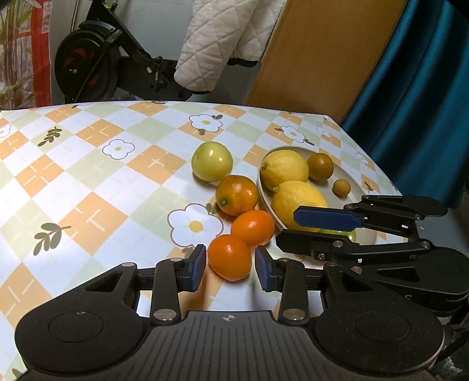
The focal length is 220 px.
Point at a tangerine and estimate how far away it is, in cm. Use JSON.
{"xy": [236, 195], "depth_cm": 21.1}
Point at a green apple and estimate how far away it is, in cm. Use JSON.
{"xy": [212, 160], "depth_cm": 23.2}
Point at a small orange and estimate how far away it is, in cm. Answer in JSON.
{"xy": [228, 256], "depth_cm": 17.2}
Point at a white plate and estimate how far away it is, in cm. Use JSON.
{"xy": [365, 236], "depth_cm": 25.6}
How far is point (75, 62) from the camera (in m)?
0.74
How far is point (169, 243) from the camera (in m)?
0.20
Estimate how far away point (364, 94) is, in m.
0.52
